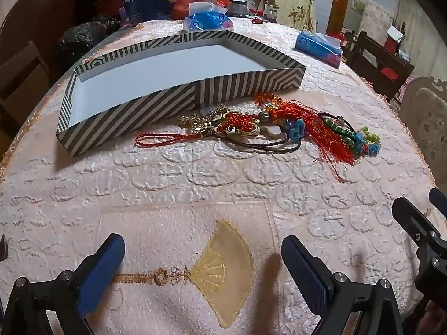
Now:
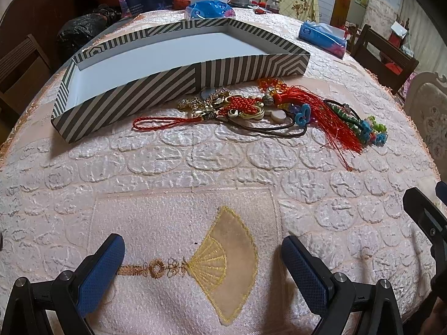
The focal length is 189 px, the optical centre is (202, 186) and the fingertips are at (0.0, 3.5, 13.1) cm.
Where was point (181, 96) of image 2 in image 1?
[181, 112]
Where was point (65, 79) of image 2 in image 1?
[68, 91]
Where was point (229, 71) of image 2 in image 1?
[227, 87]
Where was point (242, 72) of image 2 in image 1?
[240, 88]
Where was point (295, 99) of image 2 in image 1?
[290, 114]
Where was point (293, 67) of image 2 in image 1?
[289, 80]
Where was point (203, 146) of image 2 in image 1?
[203, 162]
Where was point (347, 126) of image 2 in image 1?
[340, 139]
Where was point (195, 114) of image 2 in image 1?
[194, 130]
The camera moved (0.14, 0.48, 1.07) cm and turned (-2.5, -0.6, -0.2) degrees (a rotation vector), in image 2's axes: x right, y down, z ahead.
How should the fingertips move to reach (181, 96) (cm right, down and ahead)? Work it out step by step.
Match in image 1: (181, 112)
Lens distortion: small
With the camera's turn undone = (181, 112) rotated by (2.5, 0.6, 0.2) degrees = (183, 102)
Disparity in y = 102 − 96 = 6 px, too small to triangulate
Depth by eye ≈ 18.1 cm
Right of the camera ≈ -2.3 cm
Down from the camera ≈ -9.4 cm
From the fingertips = (right, down, depth) − fingertips = (-2.3, -9.4, 18.1) − (0.0, 3.5, 13.1) = (-2.3, -12.9, 5.0) cm
Would closing now pinch that exact spot? no
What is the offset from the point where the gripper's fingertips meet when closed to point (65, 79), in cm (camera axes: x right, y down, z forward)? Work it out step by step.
Match in image 1: (68, 91)
Lens distortion: too large to triangulate
Depth by eye ≈ 17.7 cm
Right of the camera ≈ -19.0 cm
Down from the camera ≈ -14.8 cm
From the fingertips = (right, down, depth) − fingertips = (-19.0, -14.8, 17.7) − (0.0, 3.5, 13.1) = (-19.0, -18.3, 4.6) cm
Would closing now pinch that exact spot? no
